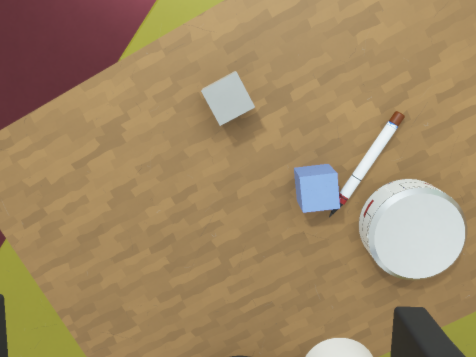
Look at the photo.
jaw tip to the block located at x=317, y=188 distance: 10.3 inches
fingers to the pen located at x=369, y=158 forward along the gripper's axis: 10.7 inches
the can located at x=412, y=229 offset from the jaw tips along pointing direction: 9.8 inches
